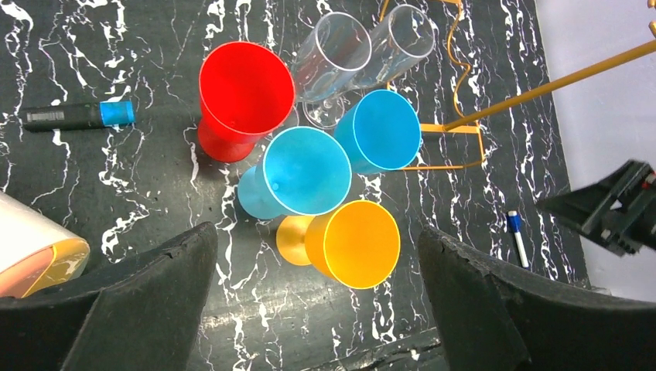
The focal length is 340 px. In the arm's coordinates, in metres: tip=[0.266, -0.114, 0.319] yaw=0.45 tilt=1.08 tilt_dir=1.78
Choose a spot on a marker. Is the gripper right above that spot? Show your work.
Marker: at (80, 116)
Where the gripper would land: (223, 235)
Offset right in the picture ≈ -0.161 m
Offset up in the picture ≈ 0.130 m
Picture right, in the arm's axes = (cos(yaw), sin(yaw)) = (cos(0.45), sin(0.45)) = (0.900, 0.435)
Picture up, in the arm's axes = (-sin(yaw), cos(yaw)) = (-0.435, 0.900)
Move = offset right × picture right + offset up × picture up = -0.161 × (0.900, 0.435) + 0.130 × (-0.435, 0.900) = (-0.201, 0.047) m
New position = tip + move = (0.266, -0.114) + (-0.201, 0.047) = (0.065, -0.067) m
Distance to move = √((-0.201)² + 0.047²) = 0.206 m
Lined up (within 0.02 m)? 0.206 ≥ 0.02, so no
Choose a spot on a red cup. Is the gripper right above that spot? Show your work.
Red cup: at (244, 79)
Where the gripper would land: (223, 235)
Offset right in the picture ≈ -0.002 m
Offset up in the picture ≈ 0.153 m
Picture right, in the arm's axes = (cos(yaw), sin(yaw)) = (cos(0.45), sin(0.45)) = (0.900, 0.435)
Picture up, in the arm's axes = (-sin(yaw), cos(yaw)) = (-0.435, 0.900)
Move = offset right × picture right + offset up × picture up = -0.002 × (0.900, 0.435) + 0.153 × (-0.435, 0.900) = (-0.068, 0.137) m
New position = tip + move = (0.266, -0.114) + (-0.068, 0.137) = (0.198, 0.023) m
Distance to move = √((-0.068)² + 0.137²) = 0.153 m
Lined up (within 0.02 m)? 0.153 ≥ 0.02, so no
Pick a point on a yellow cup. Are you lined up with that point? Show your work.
Yellow cup: at (345, 241)
Where the gripper would land: (223, 235)
Offset right in the picture ≈ 0.122 m
Offset up in the picture ≈ -0.008 m
Picture right, in the arm's axes = (cos(yaw), sin(yaw)) = (cos(0.45), sin(0.45)) = (0.900, 0.435)
Picture up, in the arm's axes = (-sin(yaw), cos(yaw)) = (-0.435, 0.900)
Move = offset right × picture right + offset up × picture up = 0.122 × (0.900, 0.435) + (-0.008) × (-0.435, 0.900) = (0.113, 0.046) m
New position = tip + move = (0.266, -0.114) + (0.113, 0.046) = (0.379, -0.068) m
Distance to move = √(0.113² + 0.046²) = 0.122 m
Lined up (within 0.02 m)? 0.122 ≥ 0.02, so no
